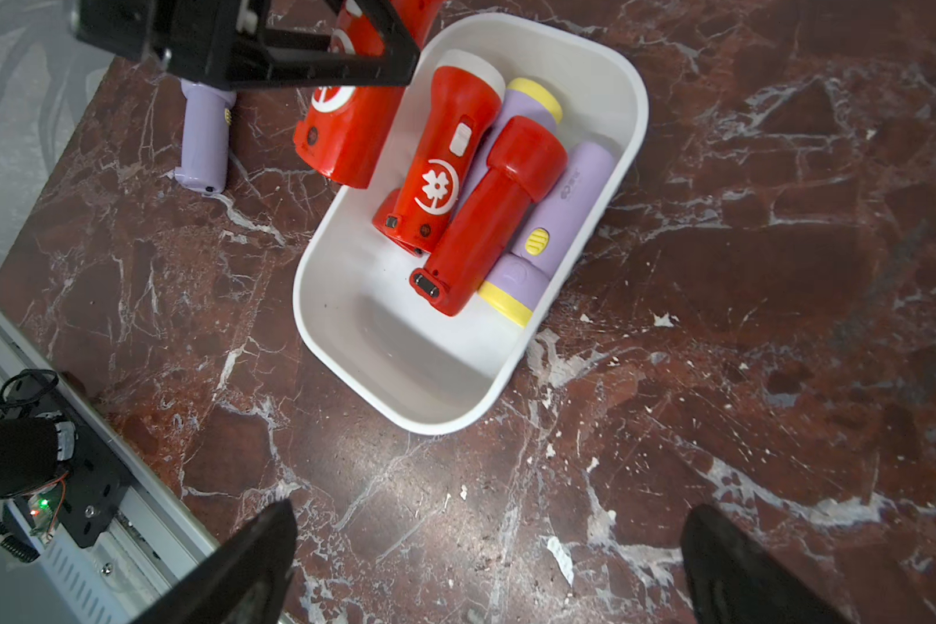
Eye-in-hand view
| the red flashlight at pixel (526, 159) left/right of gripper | right |
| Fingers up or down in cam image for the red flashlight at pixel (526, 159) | up |
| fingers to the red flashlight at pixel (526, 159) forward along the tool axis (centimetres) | 18.3 |
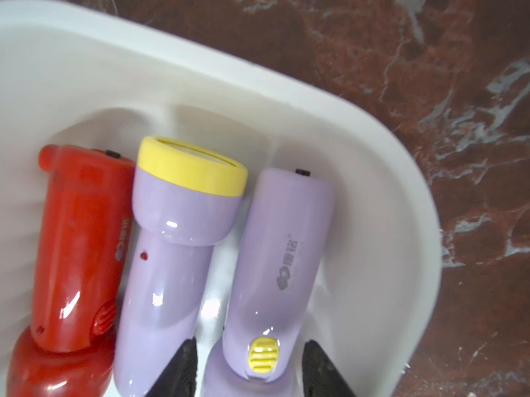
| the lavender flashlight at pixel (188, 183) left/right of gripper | left |
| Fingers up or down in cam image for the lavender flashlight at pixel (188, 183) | up |
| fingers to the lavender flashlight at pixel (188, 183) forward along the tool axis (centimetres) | 1.8 |
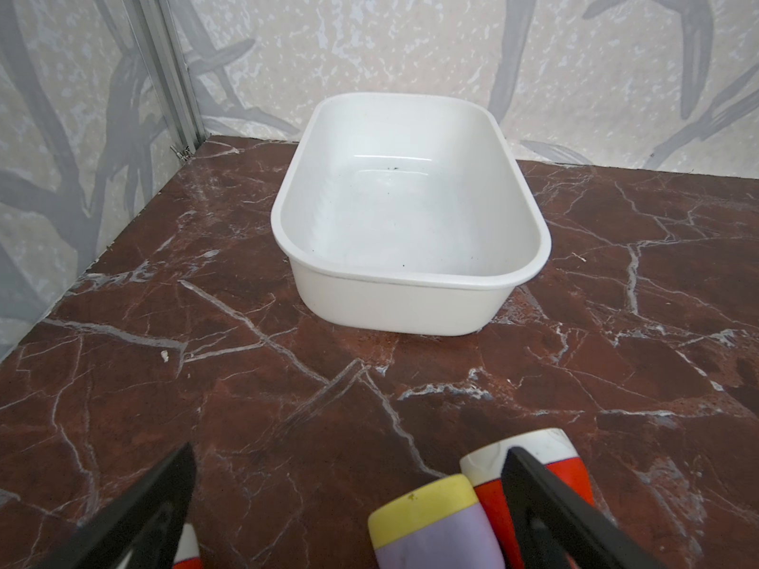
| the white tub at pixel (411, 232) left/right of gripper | right |
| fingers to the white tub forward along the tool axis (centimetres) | 21.5 |
